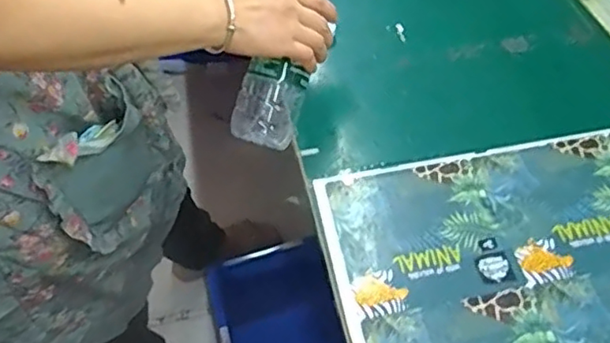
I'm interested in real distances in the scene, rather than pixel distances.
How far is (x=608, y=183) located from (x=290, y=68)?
0.321m

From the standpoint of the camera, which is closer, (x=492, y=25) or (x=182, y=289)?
(x=492, y=25)

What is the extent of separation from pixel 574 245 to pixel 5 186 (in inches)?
19.53

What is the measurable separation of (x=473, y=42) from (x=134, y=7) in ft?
1.418

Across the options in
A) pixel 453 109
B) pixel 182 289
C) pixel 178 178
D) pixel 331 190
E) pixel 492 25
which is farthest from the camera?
pixel 182 289

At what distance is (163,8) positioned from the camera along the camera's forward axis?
1.402ft

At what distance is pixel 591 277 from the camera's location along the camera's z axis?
1.629 feet

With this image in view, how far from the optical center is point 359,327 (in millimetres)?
479

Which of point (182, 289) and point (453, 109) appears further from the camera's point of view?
point (182, 289)

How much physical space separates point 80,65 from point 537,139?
17.01 inches

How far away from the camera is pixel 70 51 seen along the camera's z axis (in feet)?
1.266

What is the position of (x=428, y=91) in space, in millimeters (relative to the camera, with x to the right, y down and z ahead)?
(136, -88, 646)

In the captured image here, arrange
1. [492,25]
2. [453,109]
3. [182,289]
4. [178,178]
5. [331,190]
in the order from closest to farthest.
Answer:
1. [331,190]
2. [453,109]
3. [492,25]
4. [178,178]
5. [182,289]

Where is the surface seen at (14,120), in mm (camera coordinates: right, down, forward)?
(-245, -44, 506)

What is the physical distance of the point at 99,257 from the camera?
644 millimetres

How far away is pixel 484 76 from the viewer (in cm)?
65.5

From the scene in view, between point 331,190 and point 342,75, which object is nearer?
point 331,190

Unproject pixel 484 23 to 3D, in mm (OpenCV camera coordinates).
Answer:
(221, -183, 714)

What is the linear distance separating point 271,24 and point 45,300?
38.0 cm

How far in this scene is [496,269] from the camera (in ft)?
1.660

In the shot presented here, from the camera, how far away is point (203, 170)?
146.6 cm

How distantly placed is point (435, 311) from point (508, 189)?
147 mm

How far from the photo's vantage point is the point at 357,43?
701 millimetres
